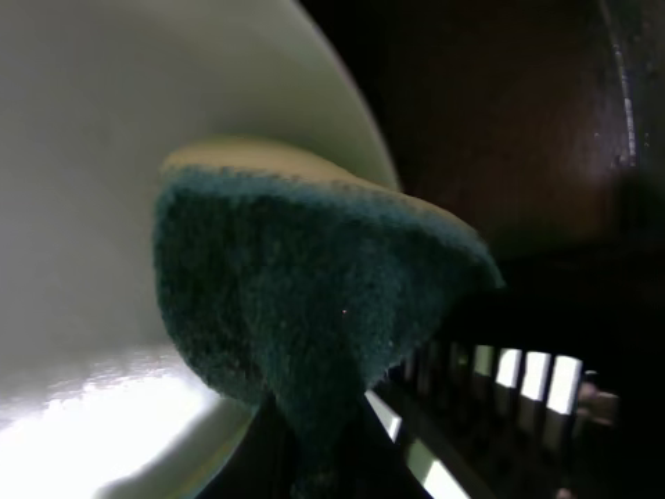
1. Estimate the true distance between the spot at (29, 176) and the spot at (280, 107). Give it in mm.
48 millimeters
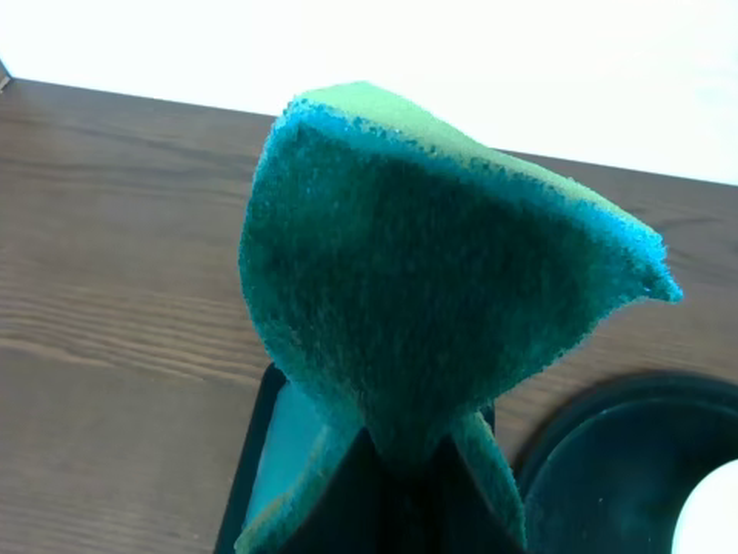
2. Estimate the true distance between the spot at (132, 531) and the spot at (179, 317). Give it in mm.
182 millimeters
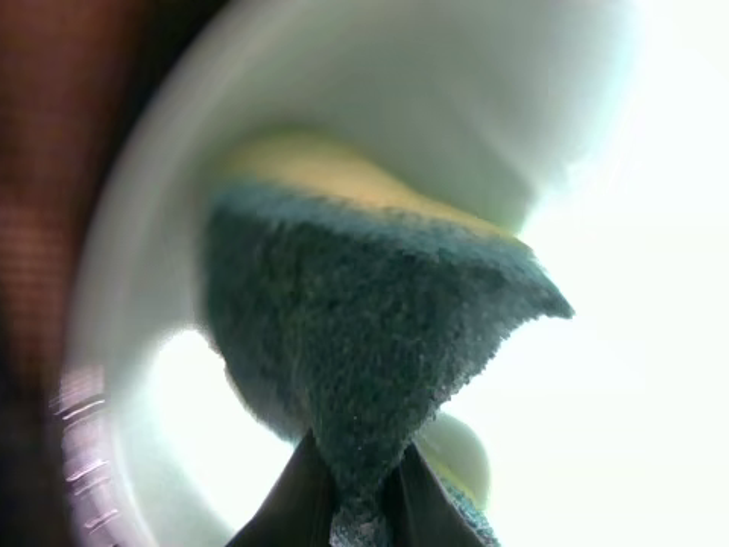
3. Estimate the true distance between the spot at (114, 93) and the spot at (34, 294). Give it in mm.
41 millimeters
